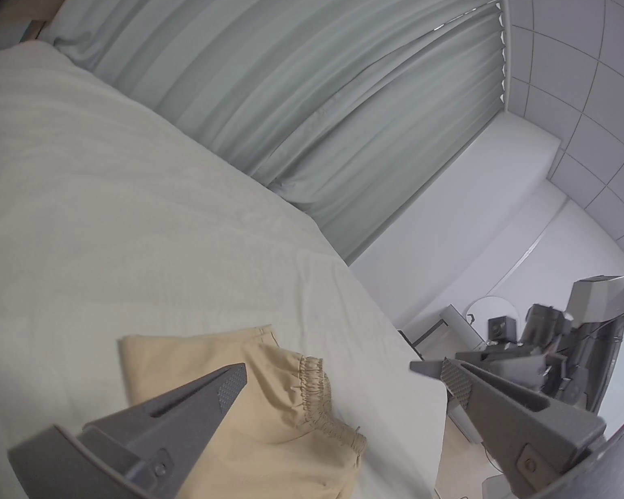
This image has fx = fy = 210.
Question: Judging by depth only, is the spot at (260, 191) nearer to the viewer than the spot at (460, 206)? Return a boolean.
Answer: True

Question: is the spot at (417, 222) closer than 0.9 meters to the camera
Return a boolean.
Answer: False

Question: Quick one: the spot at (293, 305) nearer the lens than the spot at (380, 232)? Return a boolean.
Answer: True

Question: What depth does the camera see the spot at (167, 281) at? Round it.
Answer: It's 0.27 meters away.

